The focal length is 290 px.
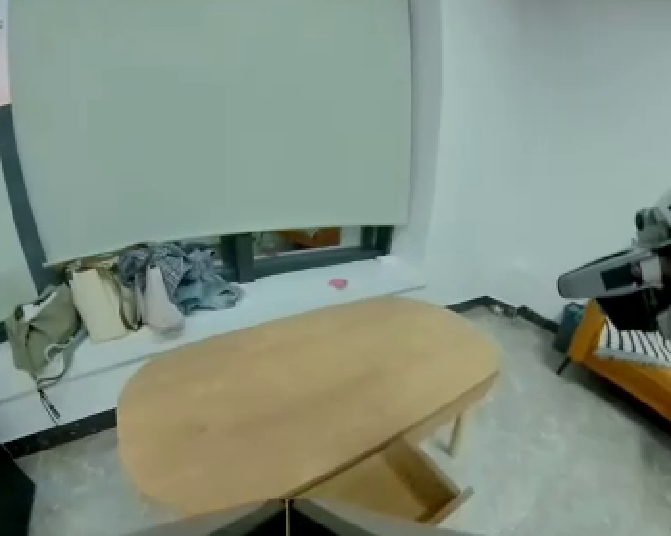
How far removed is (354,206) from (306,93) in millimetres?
536

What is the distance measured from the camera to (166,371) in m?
0.534

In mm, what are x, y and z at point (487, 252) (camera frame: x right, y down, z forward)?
(1031, -138, 1973)

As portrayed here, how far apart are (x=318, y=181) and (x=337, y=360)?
886mm

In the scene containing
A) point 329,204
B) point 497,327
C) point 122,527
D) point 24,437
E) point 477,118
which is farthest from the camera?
point 497,327

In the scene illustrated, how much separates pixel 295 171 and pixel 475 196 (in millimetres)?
1077

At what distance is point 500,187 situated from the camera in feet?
6.036

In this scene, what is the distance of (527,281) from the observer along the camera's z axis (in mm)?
2021

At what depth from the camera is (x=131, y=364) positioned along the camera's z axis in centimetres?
78.9

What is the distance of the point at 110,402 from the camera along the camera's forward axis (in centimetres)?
75.7

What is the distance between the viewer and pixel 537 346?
169.1 cm

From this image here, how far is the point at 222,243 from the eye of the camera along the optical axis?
49.69 inches

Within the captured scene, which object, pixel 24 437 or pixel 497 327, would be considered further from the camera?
pixel 497 327

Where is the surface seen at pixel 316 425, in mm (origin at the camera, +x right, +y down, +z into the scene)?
(-25, 258, 429)

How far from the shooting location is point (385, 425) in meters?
0.443

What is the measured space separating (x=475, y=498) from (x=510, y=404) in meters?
0.578

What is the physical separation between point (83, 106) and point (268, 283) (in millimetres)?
982

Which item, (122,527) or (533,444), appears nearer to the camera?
(122,527)

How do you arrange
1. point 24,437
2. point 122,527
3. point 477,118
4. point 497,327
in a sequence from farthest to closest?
point 497,327
point 477,118
point 24,437
point 122,527

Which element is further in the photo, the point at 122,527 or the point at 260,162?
the point at 260,162

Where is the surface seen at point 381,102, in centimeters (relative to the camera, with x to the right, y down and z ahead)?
(22.6, -76.5, 134.2)

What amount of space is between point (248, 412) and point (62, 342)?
0.731 m

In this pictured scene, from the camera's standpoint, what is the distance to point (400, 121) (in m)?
1.425
